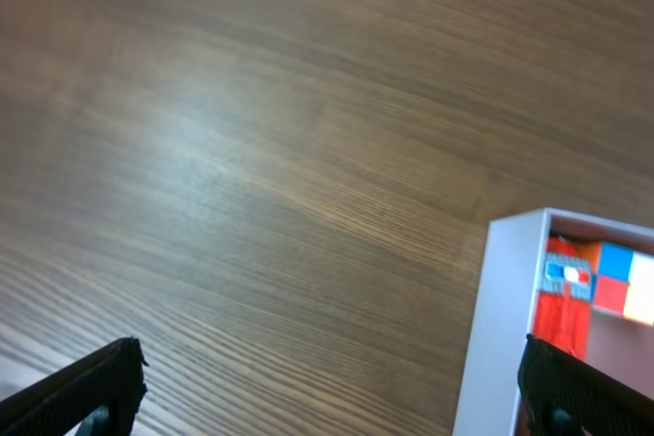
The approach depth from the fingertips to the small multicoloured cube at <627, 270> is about 17.9 centimeters.
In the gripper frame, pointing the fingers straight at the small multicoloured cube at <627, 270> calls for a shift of 22.5 centimeters right and 9.4 centimeters down.
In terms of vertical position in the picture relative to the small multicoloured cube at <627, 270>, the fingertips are further down.
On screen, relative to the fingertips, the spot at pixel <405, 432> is lower.
